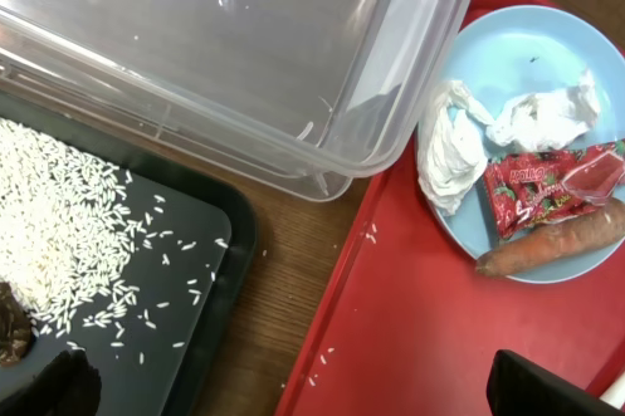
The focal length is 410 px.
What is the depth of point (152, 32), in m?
0.235
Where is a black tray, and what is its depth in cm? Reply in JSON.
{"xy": [215, 208], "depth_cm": 24.2}
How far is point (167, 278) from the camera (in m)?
0.236
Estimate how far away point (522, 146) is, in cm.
26.2
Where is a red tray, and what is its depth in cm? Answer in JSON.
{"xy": [414, 322], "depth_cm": 27.0}
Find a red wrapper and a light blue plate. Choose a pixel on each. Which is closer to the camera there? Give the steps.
Red wrapper: at (548, 187), depth: about 26.0 cm
Light blue plate: at (526, 49), depth: about 28.6 cm
Compare the depths: 26.0 < 28.6
Answer: red wrapper
